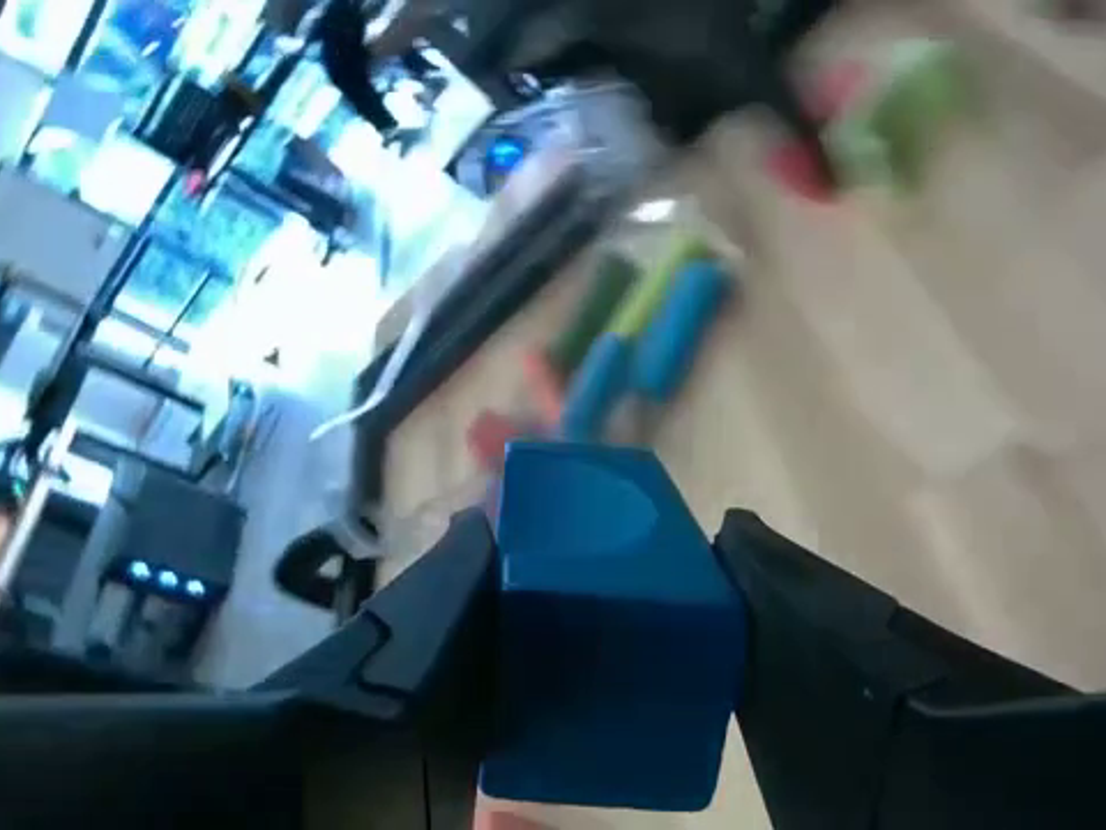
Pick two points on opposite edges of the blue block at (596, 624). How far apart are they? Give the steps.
Physical size ≈ 2.8 cm
Edge pixels: (499, 618), (745, 635)
Size in the image = √((745 − 499)² + (635 − 618)²) = 247 px
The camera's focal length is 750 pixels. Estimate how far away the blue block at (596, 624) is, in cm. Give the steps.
Depth = focal length × physical size / size in the image = 750 × 2.8 / 247 = 8.5 cm
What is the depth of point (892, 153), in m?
0.324
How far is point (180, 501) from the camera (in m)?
3.481
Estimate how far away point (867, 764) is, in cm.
6.3
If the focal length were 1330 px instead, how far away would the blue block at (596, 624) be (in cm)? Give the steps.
Depth = focal length × physical size / size in the image = 1330 × 2.8 / 247 = 15.1 cm
